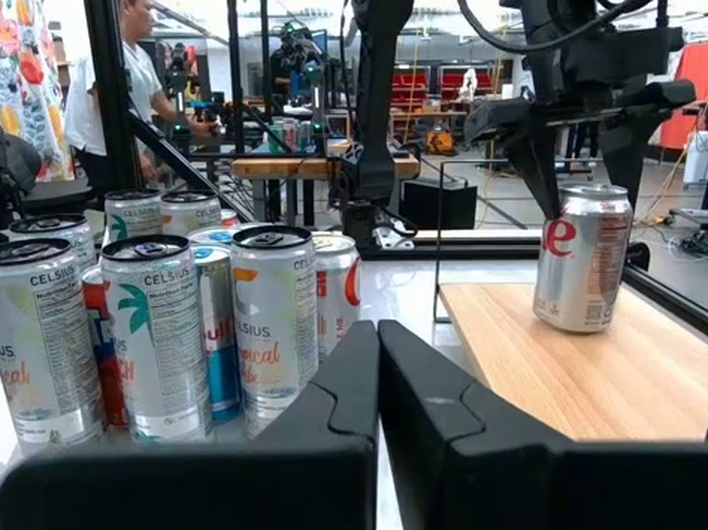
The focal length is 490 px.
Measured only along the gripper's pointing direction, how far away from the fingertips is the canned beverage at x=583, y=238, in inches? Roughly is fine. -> Moving straight along its axis, the tool tip reaches the level of the canned beverage at x=583, y=238 after 12 inches.
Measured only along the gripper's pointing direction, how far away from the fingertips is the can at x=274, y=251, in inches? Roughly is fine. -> Moving straight along its axis, the tool tip reaches the level of the can at x=274, y=251 after 8 inches.
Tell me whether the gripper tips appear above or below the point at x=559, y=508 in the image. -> In the image, the gripper tips are above the point at x=559, y=508.
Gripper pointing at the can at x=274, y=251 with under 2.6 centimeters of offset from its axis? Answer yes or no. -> No
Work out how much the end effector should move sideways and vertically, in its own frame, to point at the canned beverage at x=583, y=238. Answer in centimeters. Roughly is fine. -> The alignment correction needed for the canned beverage at x=583, y=238 in gripper coordinates is 21 centimeters right and 6 centimeters down.
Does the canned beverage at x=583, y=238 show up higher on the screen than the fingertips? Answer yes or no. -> Yes.
